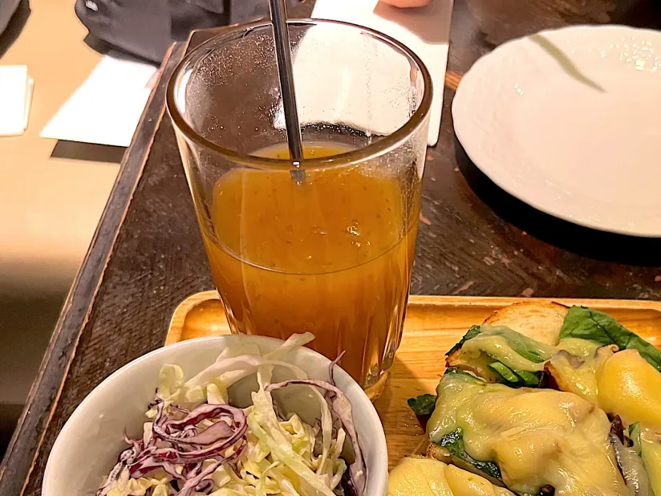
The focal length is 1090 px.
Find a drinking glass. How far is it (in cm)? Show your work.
Position in the image: (311, 202)
Endpoints: (266, 22), (372, 395)
Apparent span = √((372 - 266)² + (395 - 22)²) = 388 px
Physical span ≈ 13.7 cm
Distance from the camera = focal length · physical span / apparent span = 1090 · 13.7 / 388 = 38.5 cm
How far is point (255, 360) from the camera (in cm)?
35.1
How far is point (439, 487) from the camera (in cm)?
36.2
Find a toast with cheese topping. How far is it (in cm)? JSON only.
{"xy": [545, 493], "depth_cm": 36.1}
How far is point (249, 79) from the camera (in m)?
0.403
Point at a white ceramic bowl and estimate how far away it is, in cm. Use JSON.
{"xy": [103, 452], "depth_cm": 34.2}
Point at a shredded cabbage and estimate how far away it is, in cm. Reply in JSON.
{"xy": [225, 491], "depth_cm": 32.7}
